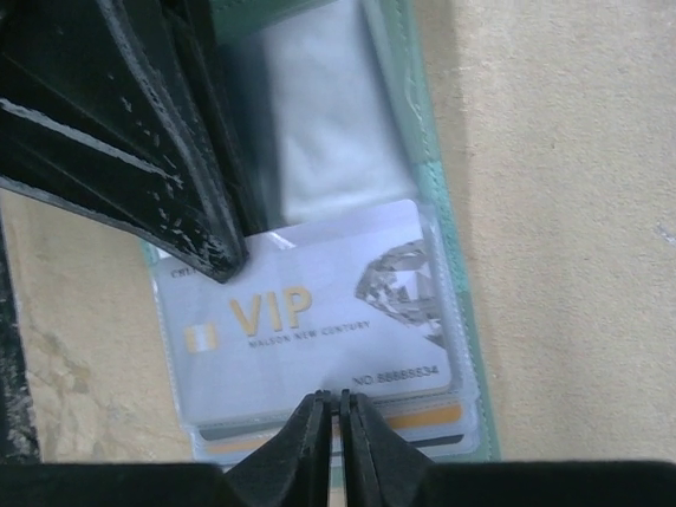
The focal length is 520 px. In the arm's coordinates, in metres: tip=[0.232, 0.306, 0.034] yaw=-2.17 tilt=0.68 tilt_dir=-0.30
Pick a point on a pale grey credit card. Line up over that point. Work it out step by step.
Pale grey credit card: at (323, 319)
Spot straight below the gripper: (358, 386)
Error right in the image ≈ -0.005 m
Error up in the image ≈ 0.027 m
Image right, in the arm's axes = (cos(yaw), sin(yaw)) = (cos(-2.17), sin(-2.17)) = (-0.564, -0.826)
Image up, in the arm's axes = (-sin(yaw), cos(yaw)) = (0.826, -0.564)
Move = error right * image right + error up * image up = -0.005 * (-0.564, -0.826) + 0.027 * (0.826, -0.564) = (0.025, -0.011) m
New position = tip + move = (0.232, 0.306) + (0.025, -0.011) = (0.257, 0.295) m
Distance to move = sqrt(0.025^2 + (-0.011)^2) = 0.027 m
Lined up before the move (within 0.02 m)? 0.027 >= 0.02, so no
